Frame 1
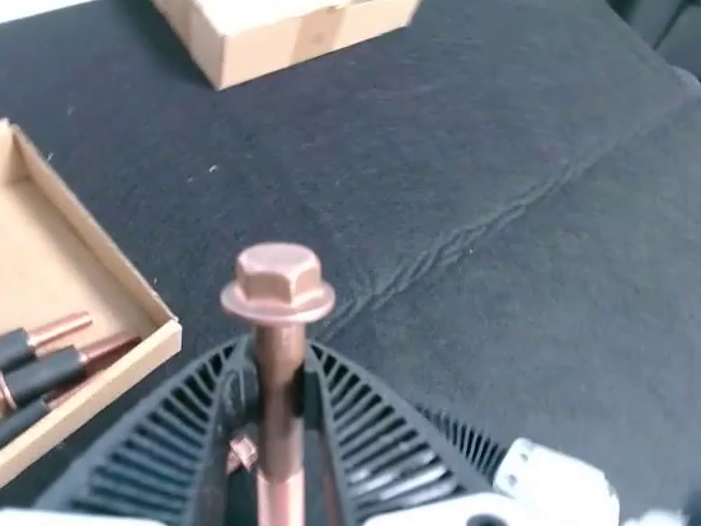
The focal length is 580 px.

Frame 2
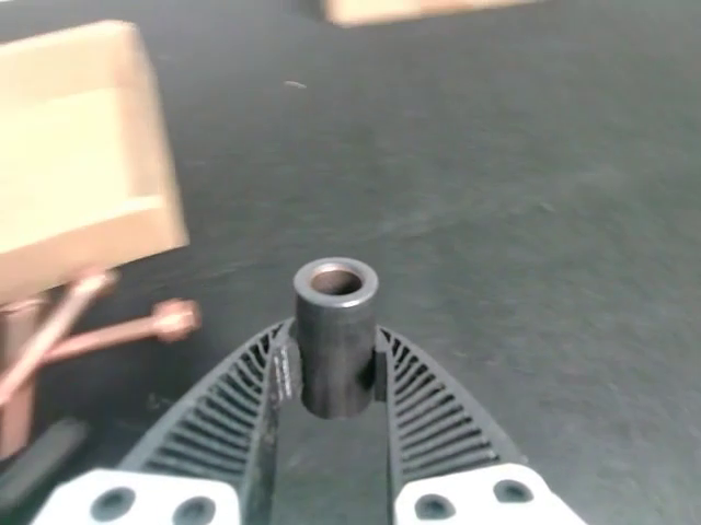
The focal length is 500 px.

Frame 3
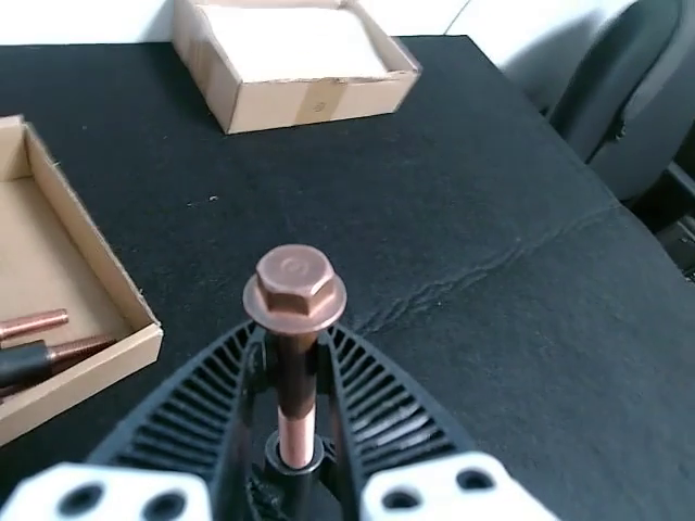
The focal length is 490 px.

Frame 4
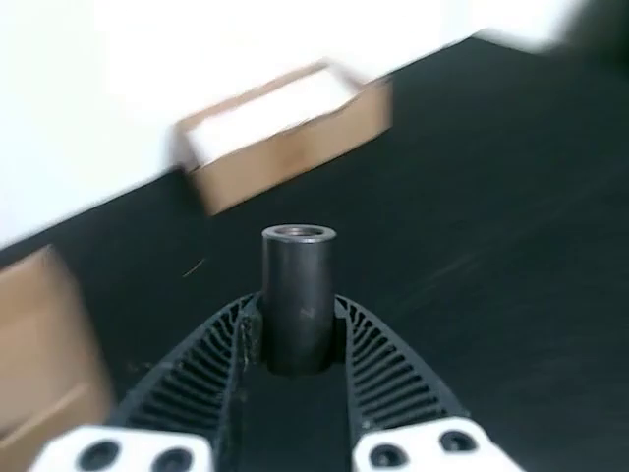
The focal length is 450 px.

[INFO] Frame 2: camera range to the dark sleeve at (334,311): 4.5 inches
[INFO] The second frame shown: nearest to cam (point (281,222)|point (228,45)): point (281,222)
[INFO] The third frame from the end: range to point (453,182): 11.9 inches
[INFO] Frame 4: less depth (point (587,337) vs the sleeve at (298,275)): the sleeve at (298,275)
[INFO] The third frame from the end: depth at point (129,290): 10.8 inches
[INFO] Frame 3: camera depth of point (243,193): 13.4 inches
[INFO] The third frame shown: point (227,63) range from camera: 13.3 inches
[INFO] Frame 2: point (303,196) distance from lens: 11.8 inches
